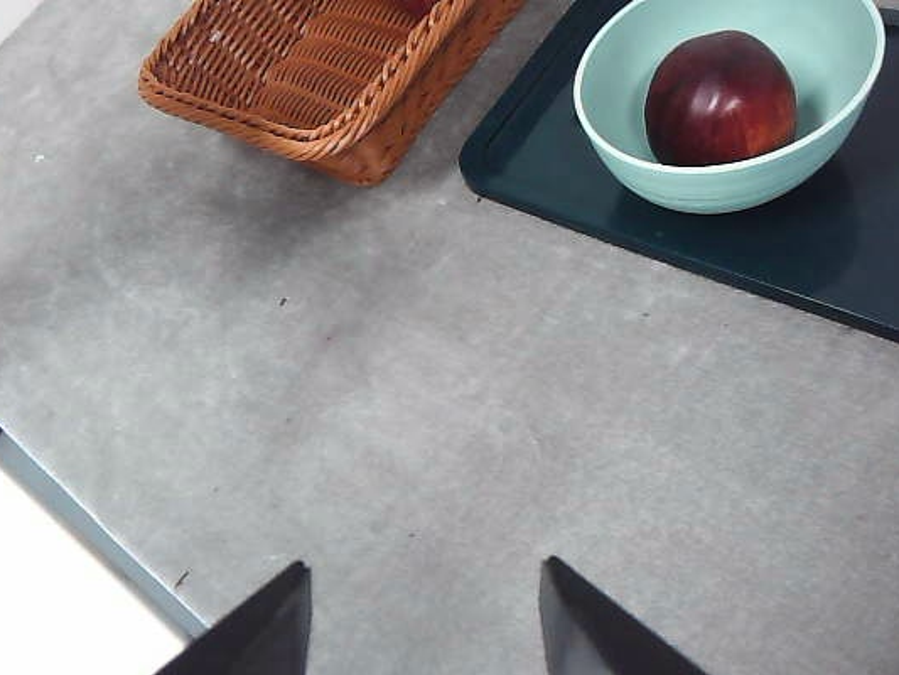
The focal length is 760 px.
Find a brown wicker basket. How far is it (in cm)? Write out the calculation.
Position in the image: (331, 85)
Opposite edges: (140, 92), (447, 92)
Size in pixels = 447 − 140 = 307 px
Real size ≈ 18.4 cm
Depth = focal length × real size / size in pixels = 760 × 18.4 / 307 = 45.6 cm
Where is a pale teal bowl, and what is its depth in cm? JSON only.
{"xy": [830, 41], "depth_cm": 32.4}
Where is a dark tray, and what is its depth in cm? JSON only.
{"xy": [849, 248], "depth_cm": 31.8}
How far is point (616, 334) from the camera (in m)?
0.342
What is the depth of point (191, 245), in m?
0.476
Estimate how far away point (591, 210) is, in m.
0.374
